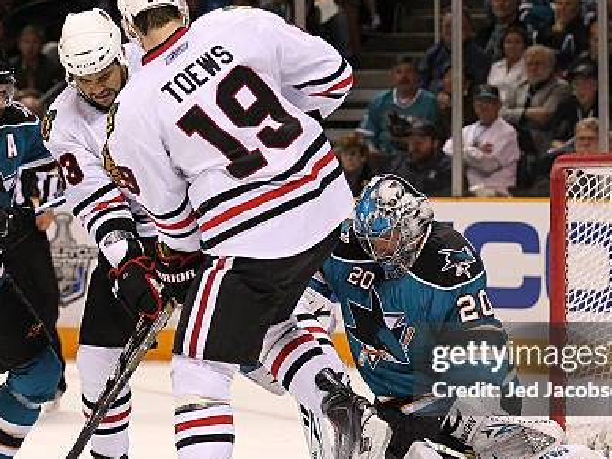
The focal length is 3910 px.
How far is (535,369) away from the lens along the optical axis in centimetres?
1043

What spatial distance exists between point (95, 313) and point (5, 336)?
0.21 m

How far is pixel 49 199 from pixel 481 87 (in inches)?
245

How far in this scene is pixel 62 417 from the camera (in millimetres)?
12429

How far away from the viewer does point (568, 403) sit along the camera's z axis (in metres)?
9.99

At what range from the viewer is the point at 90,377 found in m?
8.66

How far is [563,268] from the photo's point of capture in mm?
9942

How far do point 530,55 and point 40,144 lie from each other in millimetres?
6769

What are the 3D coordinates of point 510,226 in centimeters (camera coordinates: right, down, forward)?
(77, -1, 1475)

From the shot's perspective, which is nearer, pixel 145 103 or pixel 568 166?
pixel 145 103

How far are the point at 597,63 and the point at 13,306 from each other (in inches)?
263

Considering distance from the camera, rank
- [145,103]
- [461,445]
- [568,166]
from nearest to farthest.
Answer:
[145,103] → [461,445] → [568,166]

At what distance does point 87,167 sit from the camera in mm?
8449

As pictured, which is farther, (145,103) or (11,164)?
(11,164)

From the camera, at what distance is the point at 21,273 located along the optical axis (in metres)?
11.9

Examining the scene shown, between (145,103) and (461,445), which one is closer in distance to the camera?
(145,103)

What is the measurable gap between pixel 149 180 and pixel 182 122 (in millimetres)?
133

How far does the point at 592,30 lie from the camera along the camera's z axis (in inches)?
602

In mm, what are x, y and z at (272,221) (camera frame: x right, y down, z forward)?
(-63, -15, 7274)

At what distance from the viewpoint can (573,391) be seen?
998 cm

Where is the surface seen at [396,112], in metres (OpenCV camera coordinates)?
(0.36, -0.46, 15.53)

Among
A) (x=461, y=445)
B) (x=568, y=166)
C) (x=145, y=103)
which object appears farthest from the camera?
(x=568, y=166)

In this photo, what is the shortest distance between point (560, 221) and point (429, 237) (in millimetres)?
1731
